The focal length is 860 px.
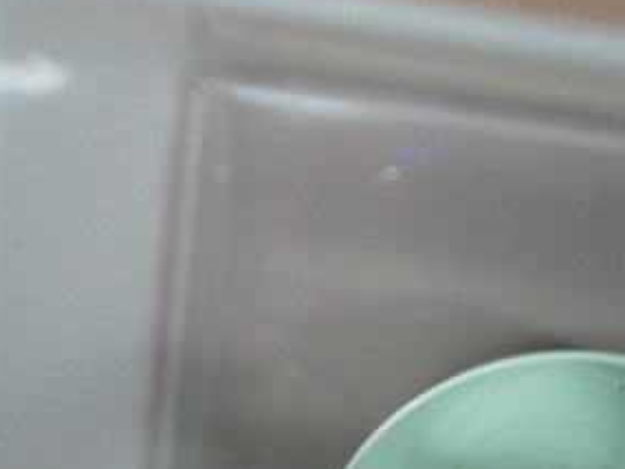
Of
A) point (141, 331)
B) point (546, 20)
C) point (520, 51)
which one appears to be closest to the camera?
point (520, 51)

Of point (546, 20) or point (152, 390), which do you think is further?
point (152, 390)

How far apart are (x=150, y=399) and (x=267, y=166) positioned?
76 mm

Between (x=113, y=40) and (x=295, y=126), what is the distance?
0.171ft

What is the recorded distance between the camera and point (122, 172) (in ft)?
0.786

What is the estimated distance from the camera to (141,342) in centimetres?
24.4

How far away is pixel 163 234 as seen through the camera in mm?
241

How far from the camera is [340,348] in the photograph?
9.53 inches

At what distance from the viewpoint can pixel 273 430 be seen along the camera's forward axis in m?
0.248

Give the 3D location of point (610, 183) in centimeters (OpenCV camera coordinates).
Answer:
(8.1, -1.4, 22.6)

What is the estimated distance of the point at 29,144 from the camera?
244 mm

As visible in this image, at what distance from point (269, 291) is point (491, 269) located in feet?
0.205

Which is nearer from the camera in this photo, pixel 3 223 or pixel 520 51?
pixel 520 51

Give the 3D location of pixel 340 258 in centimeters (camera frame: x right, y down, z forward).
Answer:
(0.8, 0.7, 23.9)

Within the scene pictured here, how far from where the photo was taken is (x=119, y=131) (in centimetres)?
23.8

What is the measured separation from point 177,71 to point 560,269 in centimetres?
11.6

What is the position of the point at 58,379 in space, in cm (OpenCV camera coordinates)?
(-7.3, 4.2, 25.0)

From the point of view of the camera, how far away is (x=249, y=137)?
238 millimetres

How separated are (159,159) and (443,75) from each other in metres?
0.079

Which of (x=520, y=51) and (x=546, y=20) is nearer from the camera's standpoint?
(x=520, y=51)

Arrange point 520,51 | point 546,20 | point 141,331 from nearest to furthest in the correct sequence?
point 520,51
point 546,20
point 141,331

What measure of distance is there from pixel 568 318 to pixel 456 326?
0.103 feet

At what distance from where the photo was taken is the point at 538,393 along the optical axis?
0.772 ft
